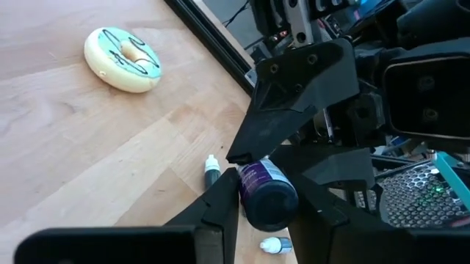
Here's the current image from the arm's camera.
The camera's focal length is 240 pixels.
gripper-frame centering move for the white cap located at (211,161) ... Left 4 centimeters and down 7 centimeters
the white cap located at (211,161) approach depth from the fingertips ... 16 centimeters
